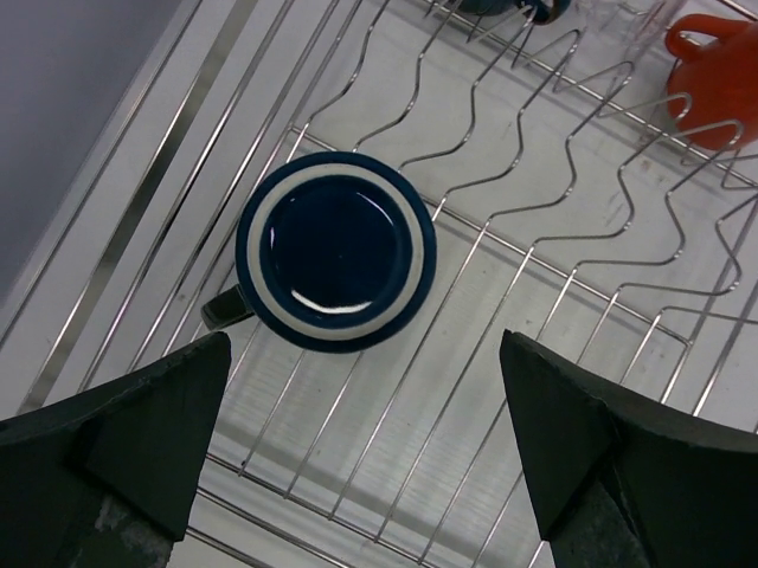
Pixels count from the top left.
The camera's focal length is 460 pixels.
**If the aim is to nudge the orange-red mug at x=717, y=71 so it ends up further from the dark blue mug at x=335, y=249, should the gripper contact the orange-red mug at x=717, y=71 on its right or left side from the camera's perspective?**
Left

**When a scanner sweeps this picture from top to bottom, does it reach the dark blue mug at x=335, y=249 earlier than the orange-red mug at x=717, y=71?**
No

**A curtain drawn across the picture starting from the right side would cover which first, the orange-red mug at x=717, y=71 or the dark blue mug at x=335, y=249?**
The orange-red mug

